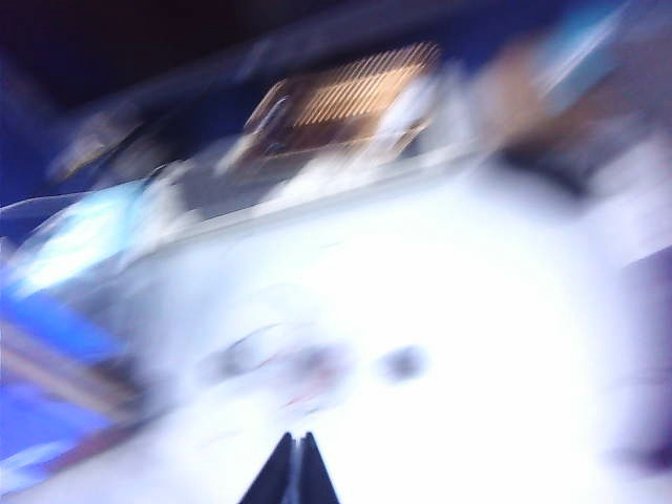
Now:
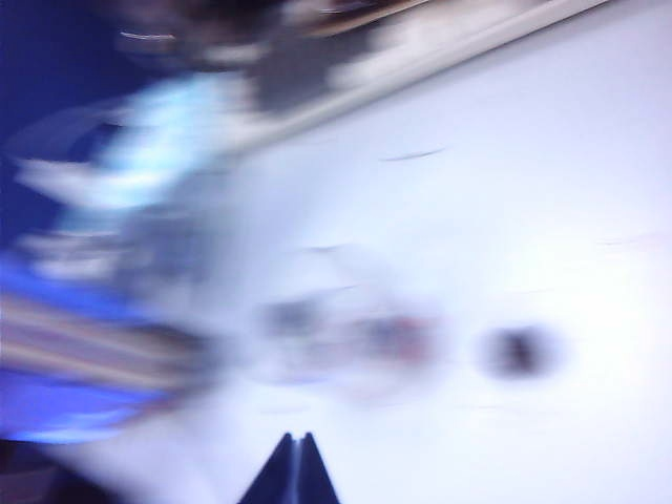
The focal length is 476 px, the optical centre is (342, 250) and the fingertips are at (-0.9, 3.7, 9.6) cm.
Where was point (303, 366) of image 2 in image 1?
[238, 397]
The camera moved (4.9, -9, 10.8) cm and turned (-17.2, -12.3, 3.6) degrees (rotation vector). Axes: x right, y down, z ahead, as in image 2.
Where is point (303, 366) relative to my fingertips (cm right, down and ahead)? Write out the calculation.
Same point in image 1: (238, 397)
Lens distortion: small
With the camera's turn undone = (238, 397) rotated by (17.2, 12.3, -3.6) degrees = (349, 250)
Disparity in y = 250 - 366 = -116 px
Pixels from centre = 250 - 250 = 0 px
Depth = (focal length · move down - pixels from centre · move ahead) / disparity = (476 · (-9) - 0 · 10.8) / (-116) = (-4284 - 0) / (-116) = -4284 / (-116) = 36.9 cm
Right of the camera = (x - centre x) · depth / focal length = (303 - 342) · 36.9 / 476 = -3.0 cm
Down from the camera = (y - centre y) · depth / focal length = (366 - 250) · 36.9 / 476 = 9.0 cm
Offset = (right, down, depth) - fingertips = (-3.0, 9.0, 36.9) - (-0.9, 3.7, 9.6) = (-2.1, 5.3, 27.3) cm
Between the fingers? no
